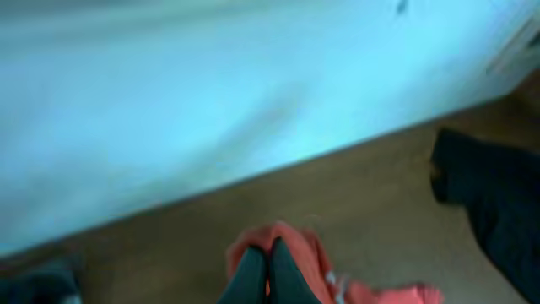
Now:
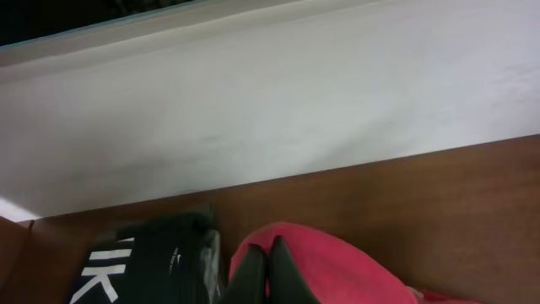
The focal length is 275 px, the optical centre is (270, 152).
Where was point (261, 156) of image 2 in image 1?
[128, 188]
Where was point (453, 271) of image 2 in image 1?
[339, 275]
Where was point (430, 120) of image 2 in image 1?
[307, 129]
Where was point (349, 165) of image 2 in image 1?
[236, 181]
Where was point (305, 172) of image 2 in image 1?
[188, 195]
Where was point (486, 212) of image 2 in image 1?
[361, 210]
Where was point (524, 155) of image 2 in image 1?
[385, 151]
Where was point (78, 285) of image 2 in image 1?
out of view
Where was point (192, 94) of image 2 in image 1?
out of view
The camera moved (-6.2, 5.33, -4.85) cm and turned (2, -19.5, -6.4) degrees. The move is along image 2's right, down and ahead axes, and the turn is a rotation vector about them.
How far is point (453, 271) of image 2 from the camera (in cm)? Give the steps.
In image 1: (339, 275)
Lens distortion: small
With the camera's turn undone = (339, 275) rotated by (-2, 19.5, 6.4) degrees = (436, 321)
Shift in y = 321 - 271 = 50 px
Pixels from centre = 321 - 152 = 169 px
Depth = (focal length * move down - pixels from centre * move ahead) / shift = (275 * 5.33 - 169 * (-4.85)) / 50 = (1465.75 - (-819.65)) / 50 = 2285.4 / 50 = 45.7 cm
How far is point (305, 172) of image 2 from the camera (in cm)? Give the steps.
In image 1: (188, 195)
Lens distortion: small
With the camera's turn undone = (188, 195) rotated by (-2, 19.5, 6.4) degrees = (279, 199)
Shift in y = 199 - 172 = 27 px
Pixels from centre = 199 - 152 = 47 px
Depth = (focal length * move down - pixels from centre * move ahead) / shift = (275 * 5.33 - 47 * (-4.85)) / 27 = (1465.75 - (-227.95)) / 27 = 1693.7 / 27 = 62.7 cm
